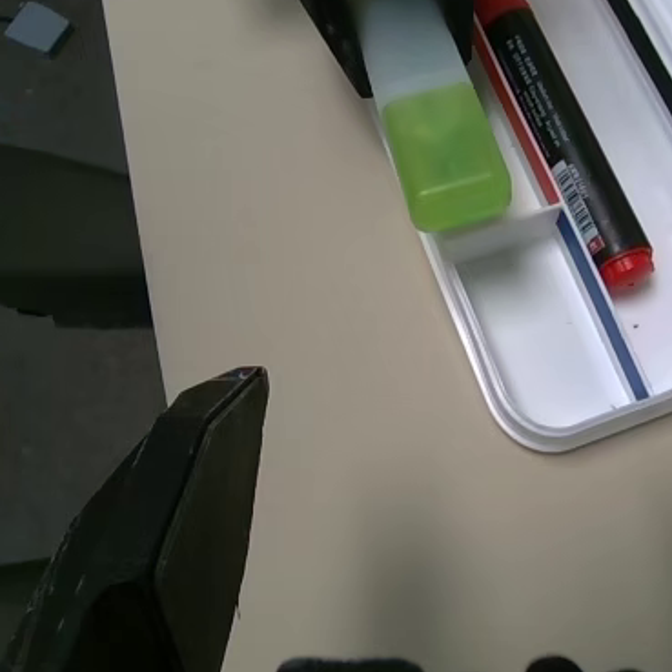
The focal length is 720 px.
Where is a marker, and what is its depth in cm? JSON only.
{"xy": [609, 228], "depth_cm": 19.6}
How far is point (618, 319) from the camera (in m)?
0.193
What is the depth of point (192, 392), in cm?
10.7
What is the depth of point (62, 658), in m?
0.066
